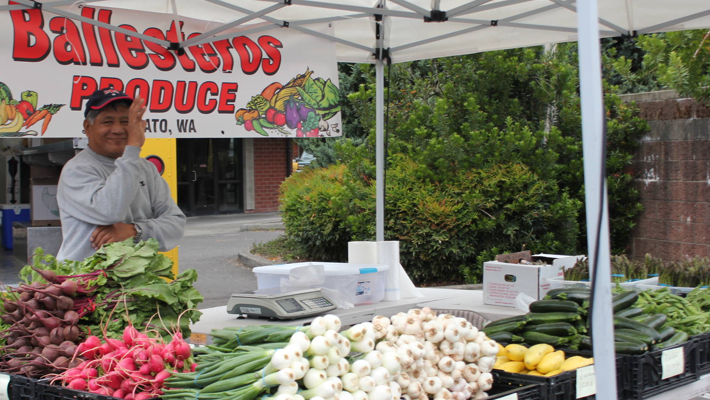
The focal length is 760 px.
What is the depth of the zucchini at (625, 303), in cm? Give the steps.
Edge pixels: (612, 304), (638, 297)
Real size ≈ 12.9 cm
Size in the image = √((638 − 612)² + (304 − 297)²) = 27 px
Distance = focal length × real size / size in the image = 760 × 12.9 / 27 = 363.1 cm
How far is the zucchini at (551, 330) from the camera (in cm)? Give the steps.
Edge pixels: (524, 329), (576, 329)
Real size ≈ 23.5 cm
Size in the image = 576 − 524 = 52 px
Distance = focal length × real size / size in the image = 760 × 23.5 / 52 = 343.5 cm
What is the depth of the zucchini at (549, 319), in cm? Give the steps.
Edge pixels: (526, 318), (581, 317)
Real size ≈ 25.6 cm
Size in the image = √((581 − 526)² + (318 − 317)²) = 55 px
Distance = focal length × real size / size in the image = 760 × 25.6 / 55 = 353.7 cm
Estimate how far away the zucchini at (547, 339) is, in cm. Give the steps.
Edge pixels: (521, 335), (568, 339)
Real size ≈ 21.1 cm
Size in the image = √((568 − 521)² + (339 − 335)²) = 47 px
Distance = focal length × real size / size in the image = 760 × 21.1 / 47 = 341.2 cm
